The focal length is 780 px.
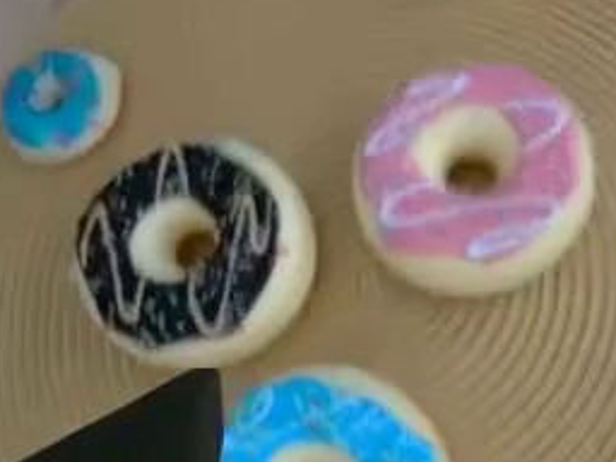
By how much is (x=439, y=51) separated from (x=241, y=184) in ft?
0.310

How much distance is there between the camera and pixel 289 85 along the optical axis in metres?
0.308

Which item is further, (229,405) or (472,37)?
(472,37)

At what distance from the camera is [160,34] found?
33.2 centimetres

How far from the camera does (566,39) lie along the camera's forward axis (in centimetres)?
28.7

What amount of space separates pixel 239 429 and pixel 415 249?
7.6 cm

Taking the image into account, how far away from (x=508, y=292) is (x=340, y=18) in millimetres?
129

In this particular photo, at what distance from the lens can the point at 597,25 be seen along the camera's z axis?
286 mm

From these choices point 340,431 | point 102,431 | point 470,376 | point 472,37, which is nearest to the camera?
point 102,431

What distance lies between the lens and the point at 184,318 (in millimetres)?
250

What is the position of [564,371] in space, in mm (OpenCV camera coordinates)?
(83, 45, 244)

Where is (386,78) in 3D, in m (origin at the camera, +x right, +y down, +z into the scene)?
(0.030, -0.057, 0.299)

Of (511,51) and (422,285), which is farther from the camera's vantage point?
(511,51)

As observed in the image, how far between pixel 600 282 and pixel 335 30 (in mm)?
141

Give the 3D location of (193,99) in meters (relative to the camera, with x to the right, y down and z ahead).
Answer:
(-0.043, -0.051, 0.316)

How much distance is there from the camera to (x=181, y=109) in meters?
0.316

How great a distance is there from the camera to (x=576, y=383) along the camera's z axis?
24.2cm

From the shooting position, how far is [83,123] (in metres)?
0.307

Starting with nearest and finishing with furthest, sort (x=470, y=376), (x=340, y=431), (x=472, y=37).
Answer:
(x=340, y=431) → (x=470, y=376) → (x=472, y=37)

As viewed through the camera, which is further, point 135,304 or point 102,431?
point 135,304

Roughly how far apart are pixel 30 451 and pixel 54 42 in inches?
6.56

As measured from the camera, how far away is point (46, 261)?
30.6cm

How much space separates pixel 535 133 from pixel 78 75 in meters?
0.174
